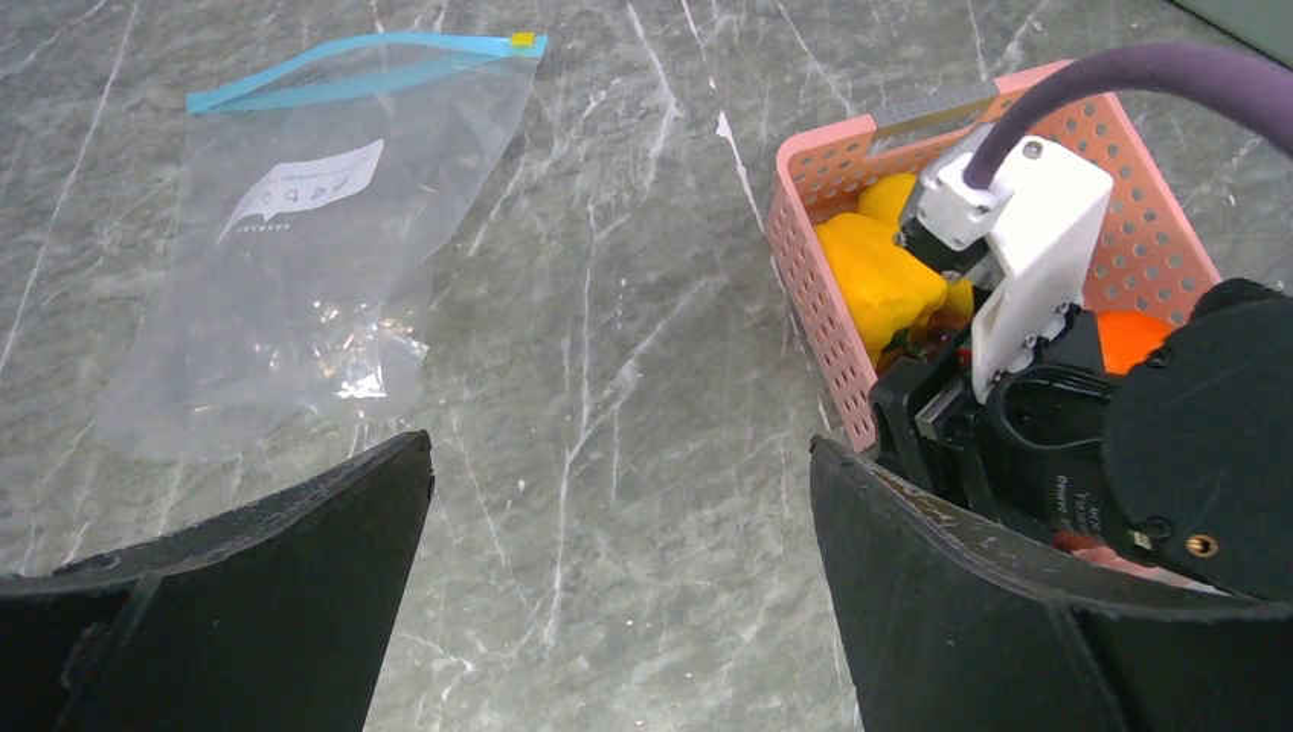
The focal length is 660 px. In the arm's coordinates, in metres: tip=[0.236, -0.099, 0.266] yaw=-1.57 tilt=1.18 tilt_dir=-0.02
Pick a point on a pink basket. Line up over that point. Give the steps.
Pink basket: at (1151, 273)
Going straight down, the gripper lands at: (608, 520)
Gap right in the image ≈ 0.319 m
Gap up in the image ≈ 0.144 m
Image right, in the arm's axes = (cos(yaw), sin(yaw)) = (cos(-1.57), sin(-1.57)) = (0.001, -1.000)
Image up, in the arm's axes = (-sin(yaw), cos(yaw)) = (1.000, 0.001)
Move = gap right · image right + gap up · image up = 0.319 · (0.001, -1.000) + 0.144 · (1.000, 0.001) = (0.144, -0.319) m
New position = tip + move = (0.236, -0.099) + (0.144, -0.319) = (0.380, -0.418) m
Distance to move = √(0.144² + (-0.319)²) = 0.350 m
Lined up before moving (within 0.02 m)? 0.350 ≥ 0.02, so no
